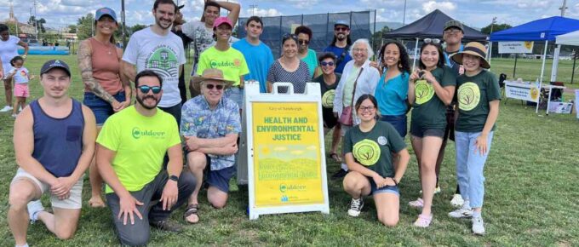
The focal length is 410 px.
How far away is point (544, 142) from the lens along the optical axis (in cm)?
782

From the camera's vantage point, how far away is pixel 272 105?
412cm

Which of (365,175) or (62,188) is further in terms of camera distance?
(365,175)

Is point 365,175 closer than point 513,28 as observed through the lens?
Yes

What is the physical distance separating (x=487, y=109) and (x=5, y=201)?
180 inches

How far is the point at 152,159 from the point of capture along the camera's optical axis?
3393 millimetres

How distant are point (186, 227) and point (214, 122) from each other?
1.00m

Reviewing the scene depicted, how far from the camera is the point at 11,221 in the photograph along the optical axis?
9.65 ft

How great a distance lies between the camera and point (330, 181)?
5090mm

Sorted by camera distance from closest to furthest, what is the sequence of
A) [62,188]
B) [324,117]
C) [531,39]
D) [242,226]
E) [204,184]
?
[62,188] → [242,226] → [204,184] → [324,117] → [531,39]

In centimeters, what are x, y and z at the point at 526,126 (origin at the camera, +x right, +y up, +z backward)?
(542, -7, -947)

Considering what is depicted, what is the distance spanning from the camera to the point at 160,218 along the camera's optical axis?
3.51 meters

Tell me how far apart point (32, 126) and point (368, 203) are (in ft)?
10.1

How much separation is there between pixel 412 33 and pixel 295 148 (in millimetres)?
13433

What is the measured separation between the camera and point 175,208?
3623mm

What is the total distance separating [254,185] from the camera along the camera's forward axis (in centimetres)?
391

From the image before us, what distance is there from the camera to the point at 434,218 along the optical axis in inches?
157

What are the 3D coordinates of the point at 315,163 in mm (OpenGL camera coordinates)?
(258, -394, -4121)

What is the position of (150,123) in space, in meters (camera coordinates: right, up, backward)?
(-1.12, 0.00, -3.32)

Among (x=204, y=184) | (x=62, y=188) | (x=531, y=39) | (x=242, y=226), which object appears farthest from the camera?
(x=531, y=39)

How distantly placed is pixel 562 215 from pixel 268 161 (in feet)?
9.87

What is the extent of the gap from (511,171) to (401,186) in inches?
76.0

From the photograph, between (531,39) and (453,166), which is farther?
(531,39)
